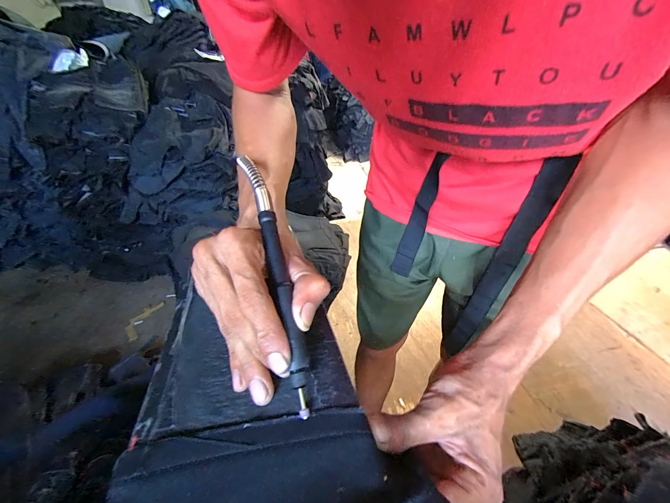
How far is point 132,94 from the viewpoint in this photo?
1.24 meters

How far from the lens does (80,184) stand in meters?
1.19

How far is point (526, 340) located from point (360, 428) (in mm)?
144

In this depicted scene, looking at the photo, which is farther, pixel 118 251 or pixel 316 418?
pixel 118 251

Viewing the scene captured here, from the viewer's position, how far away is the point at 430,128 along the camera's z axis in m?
0.26

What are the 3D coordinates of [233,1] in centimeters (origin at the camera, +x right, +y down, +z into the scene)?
(-9.0, -22.0, 24.7)

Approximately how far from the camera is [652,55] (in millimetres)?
146

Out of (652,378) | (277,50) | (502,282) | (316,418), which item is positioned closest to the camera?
(316,418)

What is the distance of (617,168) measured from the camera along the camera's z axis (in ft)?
0.72

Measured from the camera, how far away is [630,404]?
1.01 metres

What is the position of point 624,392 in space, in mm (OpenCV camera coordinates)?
(1073, 521, 1045)

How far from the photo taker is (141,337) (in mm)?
1240

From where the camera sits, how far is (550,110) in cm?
19.3

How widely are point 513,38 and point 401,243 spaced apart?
1.031 ft

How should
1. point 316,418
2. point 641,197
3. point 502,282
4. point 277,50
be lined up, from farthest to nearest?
1. point 502,282
2. point 277,50
3. point 641,197
4. point 316,418

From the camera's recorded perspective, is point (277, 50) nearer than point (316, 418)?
No

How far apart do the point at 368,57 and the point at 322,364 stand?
233 millimetres

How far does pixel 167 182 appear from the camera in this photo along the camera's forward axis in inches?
44.56

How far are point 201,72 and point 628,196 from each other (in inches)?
70.98

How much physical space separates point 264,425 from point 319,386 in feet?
0.14

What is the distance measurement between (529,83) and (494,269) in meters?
0.29

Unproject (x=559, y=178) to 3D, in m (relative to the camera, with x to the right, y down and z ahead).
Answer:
(0.257, -0.084, 0.323)

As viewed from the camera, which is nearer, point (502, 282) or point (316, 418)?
point (316, 418)
